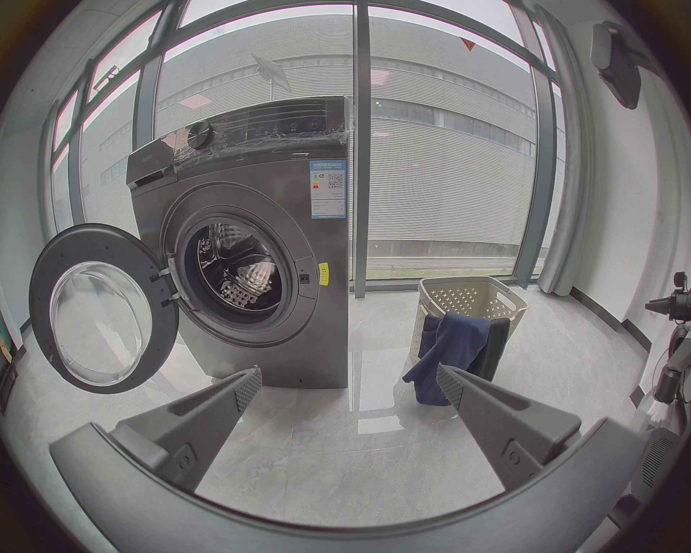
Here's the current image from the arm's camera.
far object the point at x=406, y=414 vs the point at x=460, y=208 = the point at x=460, y=208
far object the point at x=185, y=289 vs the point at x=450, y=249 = the point at x=450, y=249
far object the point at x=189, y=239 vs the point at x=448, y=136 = the point at x=448, y=136
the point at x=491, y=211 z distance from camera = 1.138 metres
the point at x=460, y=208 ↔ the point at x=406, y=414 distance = 1.259 metres
